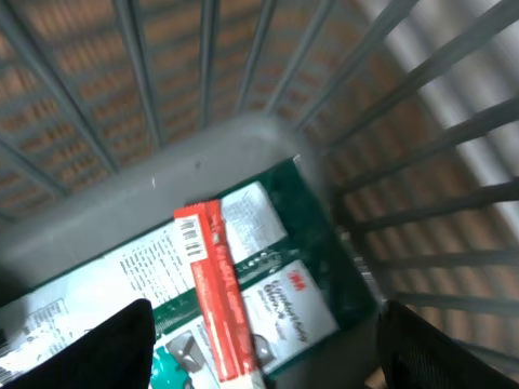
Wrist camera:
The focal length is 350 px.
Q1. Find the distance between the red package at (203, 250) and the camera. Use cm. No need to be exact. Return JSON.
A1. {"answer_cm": 25}

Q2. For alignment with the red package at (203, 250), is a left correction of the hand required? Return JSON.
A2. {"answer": true}

